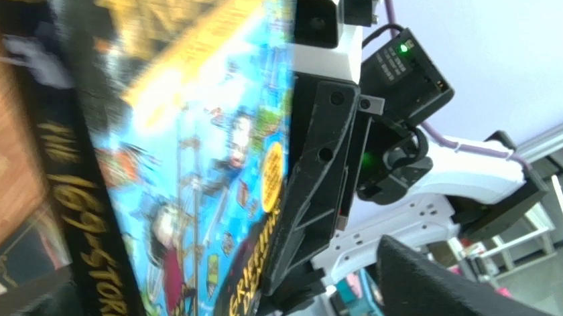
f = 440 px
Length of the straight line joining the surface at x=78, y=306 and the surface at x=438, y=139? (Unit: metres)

0.406

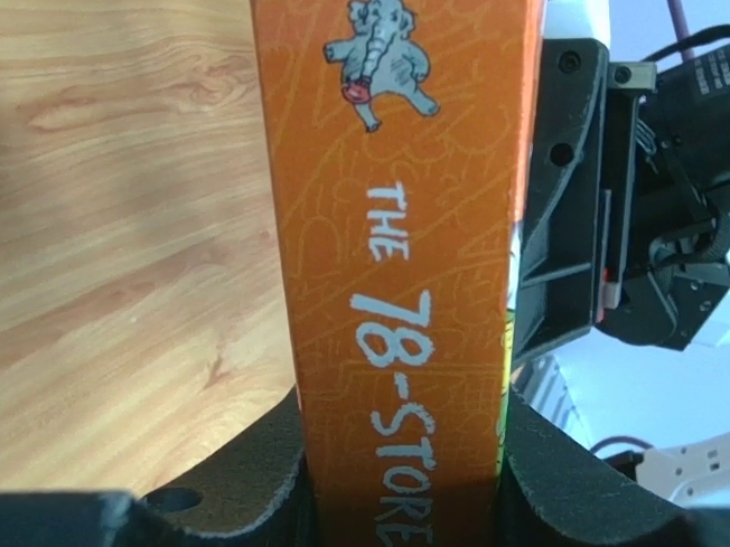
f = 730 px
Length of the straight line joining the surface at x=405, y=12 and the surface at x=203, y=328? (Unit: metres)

0.370

